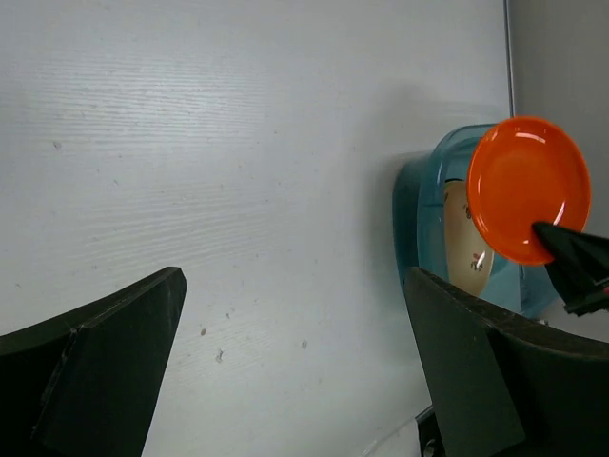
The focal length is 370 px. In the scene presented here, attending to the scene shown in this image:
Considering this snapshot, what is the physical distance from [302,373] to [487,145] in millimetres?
296

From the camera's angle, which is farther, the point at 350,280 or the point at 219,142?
the point at 350,280

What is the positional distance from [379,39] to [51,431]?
454mm

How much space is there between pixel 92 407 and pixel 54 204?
203 mm

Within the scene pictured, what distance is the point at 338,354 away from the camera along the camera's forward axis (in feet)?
1.309

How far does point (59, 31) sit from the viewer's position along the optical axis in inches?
9.51

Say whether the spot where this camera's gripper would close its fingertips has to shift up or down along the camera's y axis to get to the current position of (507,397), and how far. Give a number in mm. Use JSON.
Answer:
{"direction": "down", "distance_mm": 17}

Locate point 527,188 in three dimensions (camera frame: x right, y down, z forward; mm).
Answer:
(235, -48, 393)

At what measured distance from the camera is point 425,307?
4.95 inches

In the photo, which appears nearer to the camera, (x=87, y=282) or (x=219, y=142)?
(x=87, y=282)

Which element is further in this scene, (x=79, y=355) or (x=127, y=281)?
(x=127, y=281)

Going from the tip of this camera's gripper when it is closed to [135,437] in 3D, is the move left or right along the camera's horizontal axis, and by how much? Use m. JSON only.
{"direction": "left", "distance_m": 0.045}

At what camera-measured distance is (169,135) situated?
0.286m

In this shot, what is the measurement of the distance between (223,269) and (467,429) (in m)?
0.250

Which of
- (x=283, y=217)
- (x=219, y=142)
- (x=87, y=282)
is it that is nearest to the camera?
(x=87, y=282)

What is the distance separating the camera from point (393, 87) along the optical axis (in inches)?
17.26

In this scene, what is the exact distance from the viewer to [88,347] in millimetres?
86

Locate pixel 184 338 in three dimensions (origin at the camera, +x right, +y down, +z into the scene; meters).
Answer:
(-0.099, 0.084, 0.298)

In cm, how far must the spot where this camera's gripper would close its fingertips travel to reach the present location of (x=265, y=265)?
19.4

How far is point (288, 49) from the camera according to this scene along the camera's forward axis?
349mm

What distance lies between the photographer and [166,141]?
11.22 inches

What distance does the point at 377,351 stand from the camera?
435mm

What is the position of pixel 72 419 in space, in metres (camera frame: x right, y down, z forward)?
(-0.051, 0.040, 0.080)

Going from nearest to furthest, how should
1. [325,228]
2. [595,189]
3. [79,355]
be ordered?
1. [79,355]
2. [325,228]
3. [595,189]

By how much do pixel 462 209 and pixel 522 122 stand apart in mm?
129

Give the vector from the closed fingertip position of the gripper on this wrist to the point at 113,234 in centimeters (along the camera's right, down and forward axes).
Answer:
(-13.3, -1.6, 11.6)

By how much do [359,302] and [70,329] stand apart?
35.3 cm
